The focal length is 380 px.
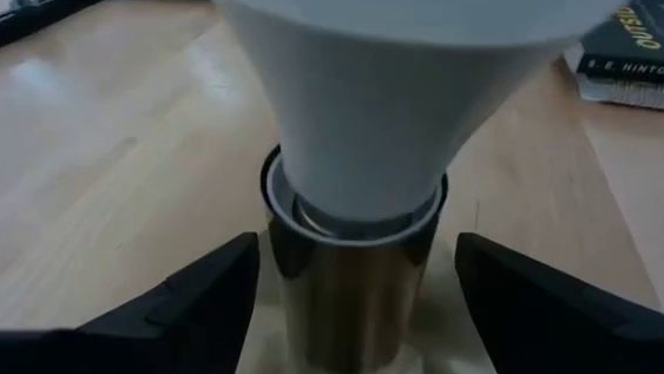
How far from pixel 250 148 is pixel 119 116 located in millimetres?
103

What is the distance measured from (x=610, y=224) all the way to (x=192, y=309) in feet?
0.628

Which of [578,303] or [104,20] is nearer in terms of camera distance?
[578,303]

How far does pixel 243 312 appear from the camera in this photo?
9.4 centimetres

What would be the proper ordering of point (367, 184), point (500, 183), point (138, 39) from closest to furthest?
point (367, 184)
point (500, 183)
point (138, 39)

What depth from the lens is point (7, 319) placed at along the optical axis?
0.493 feet

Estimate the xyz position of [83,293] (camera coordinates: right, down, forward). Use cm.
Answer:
(-10.5, 4.5, 15.7)

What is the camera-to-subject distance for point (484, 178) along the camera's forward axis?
0.204m

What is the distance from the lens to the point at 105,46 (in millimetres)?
345

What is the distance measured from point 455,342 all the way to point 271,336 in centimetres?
6.8

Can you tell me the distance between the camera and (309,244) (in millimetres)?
86

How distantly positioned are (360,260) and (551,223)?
135 mm

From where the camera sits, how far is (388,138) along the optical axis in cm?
6.1

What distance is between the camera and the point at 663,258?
0.165m

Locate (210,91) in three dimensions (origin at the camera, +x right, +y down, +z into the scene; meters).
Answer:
(-0.089, -0.070, 0.277)

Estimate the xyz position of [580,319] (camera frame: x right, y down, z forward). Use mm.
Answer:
(41, 22, 64)

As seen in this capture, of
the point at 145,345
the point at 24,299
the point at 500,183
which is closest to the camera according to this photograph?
the point at 145,345

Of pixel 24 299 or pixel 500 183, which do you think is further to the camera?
pixel 500 183

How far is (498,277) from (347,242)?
3.6 centimetres

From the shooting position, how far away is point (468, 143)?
0.228m

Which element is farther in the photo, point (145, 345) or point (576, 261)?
point (576, 261)

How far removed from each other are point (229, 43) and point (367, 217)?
1.028ft

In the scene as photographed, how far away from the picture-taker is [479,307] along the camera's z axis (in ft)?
0.314
